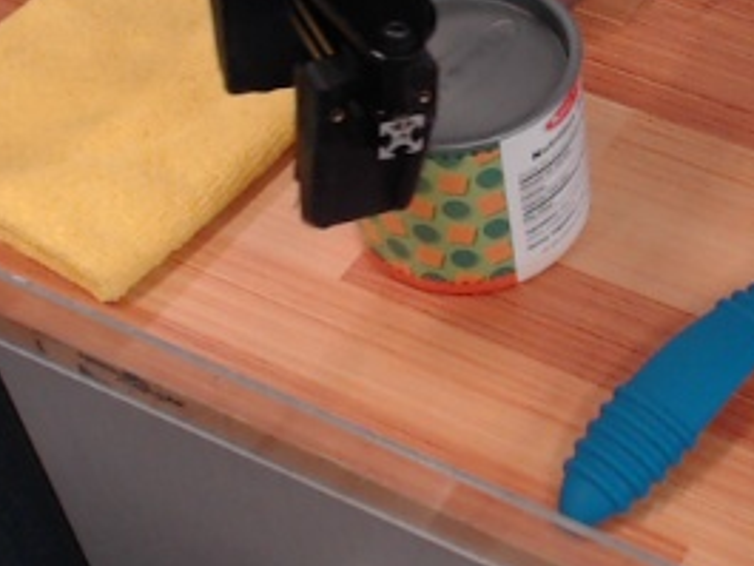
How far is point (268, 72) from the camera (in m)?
0.44
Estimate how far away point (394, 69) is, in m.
0.36
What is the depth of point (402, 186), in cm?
40.7
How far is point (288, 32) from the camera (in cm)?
43.9
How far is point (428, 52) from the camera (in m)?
0.38
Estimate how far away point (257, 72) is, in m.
0.44
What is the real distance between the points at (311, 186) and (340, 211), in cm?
0.9
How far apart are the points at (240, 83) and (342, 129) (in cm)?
7.7
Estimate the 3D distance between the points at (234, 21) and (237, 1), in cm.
0.6
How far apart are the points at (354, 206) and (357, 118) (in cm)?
3.5
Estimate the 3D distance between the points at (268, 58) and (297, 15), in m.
0.04
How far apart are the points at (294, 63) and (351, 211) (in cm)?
6.0
